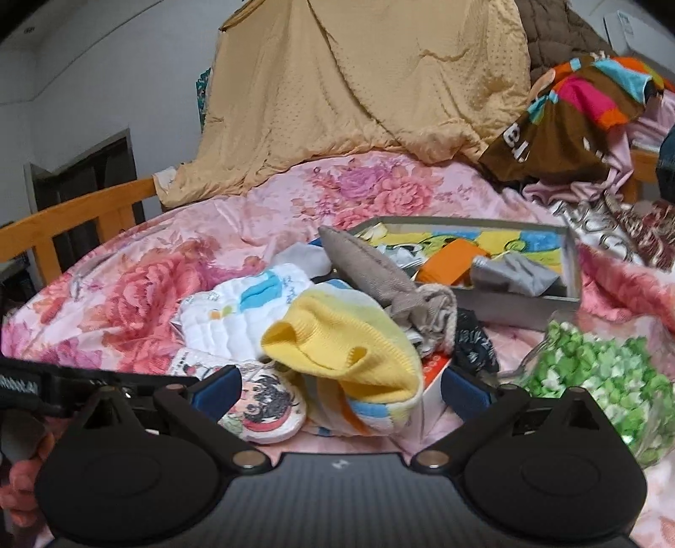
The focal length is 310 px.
With the surface at (549,304) as zero, what's the depth of the surface at (365,200)?

The depth offset of the surface at (365,200) relative to the surface at (549,304) is 46.4cm.

Depth difference? the surface at (270,282) vs. the surface at (263,315).

Along the optical axis, the surface at (270,282) is offset behind the surface at (263,315) by 4.1cm.

I'm checking: the surface at (155,186) further than 30cm from the camera?

Yes.

Is it the surface at (580,171) or the surface at (383,284) that's farther from the camera?

Between the surface at (580,171) and the surface at (383,284), the object deeper in the scene is the surface at (580,171).

